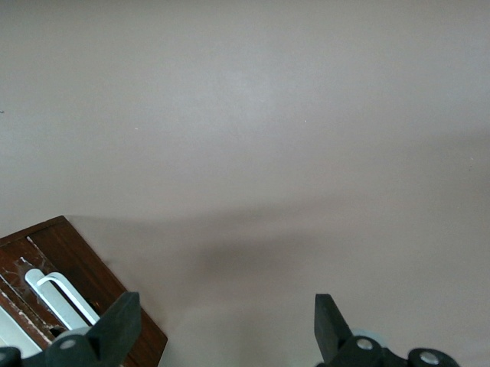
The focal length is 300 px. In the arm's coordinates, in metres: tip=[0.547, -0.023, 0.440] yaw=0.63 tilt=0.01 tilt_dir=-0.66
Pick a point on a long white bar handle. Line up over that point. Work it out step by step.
Long white bar handle: pixel (36, 279)
Going straight down, the gripper lands at: (239, 174)
Offset right in the picture ≈ -0.312 m
Offset up in the picture ≈ -0.136 m
Picture right, in the arm's axes = (cos(yaw), sin(yaw)) = (cos(0.63), sin(0.63)) = (0.808, 0.589)
Picture up, in the arm's axes = (-sin(yaw), cos(yaw)) = (-0.589, 0.808)
Move = offset right × picture right + offset up × picture up = -0.312 × (0.808, 0.589) + (-0.136) × (-0.589, 0.808) = (-0.172, -0.294) m
Target = tip + move = (0.547, -0.023) + (-0.172, -0.294) = (0.375, -0.317) m
Length of the move = √((-0.172)² + (-0.294)²) = 0.341 m
Lined up already (within 0.02 m)? 0.341 ≥ 0.02, so no
